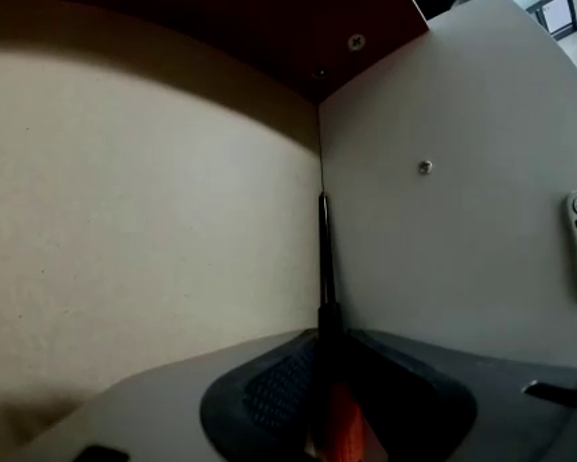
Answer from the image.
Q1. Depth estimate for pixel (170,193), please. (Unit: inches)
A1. 3.3in.

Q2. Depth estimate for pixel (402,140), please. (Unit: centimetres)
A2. The depth is 8.8cm.

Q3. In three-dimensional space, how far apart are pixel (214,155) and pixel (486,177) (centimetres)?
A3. Looks like 12.2cm.

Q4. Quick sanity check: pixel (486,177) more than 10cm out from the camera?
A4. Nope.

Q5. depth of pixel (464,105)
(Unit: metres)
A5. 0.061m, roughly.

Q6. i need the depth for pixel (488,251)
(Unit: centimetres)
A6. 5.3cm, roughly.

